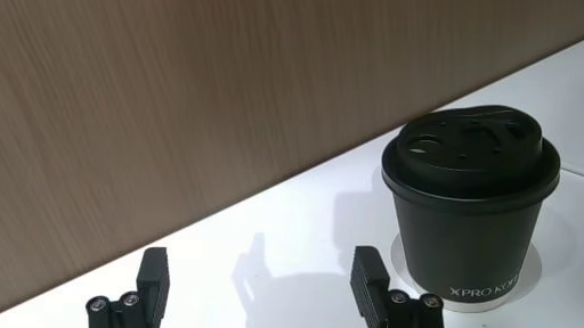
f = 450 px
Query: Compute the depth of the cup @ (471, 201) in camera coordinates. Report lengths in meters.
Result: 0.211 meters
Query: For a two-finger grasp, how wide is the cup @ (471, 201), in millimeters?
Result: 82 millimeters
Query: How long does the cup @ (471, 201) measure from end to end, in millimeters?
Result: 116 millimeters
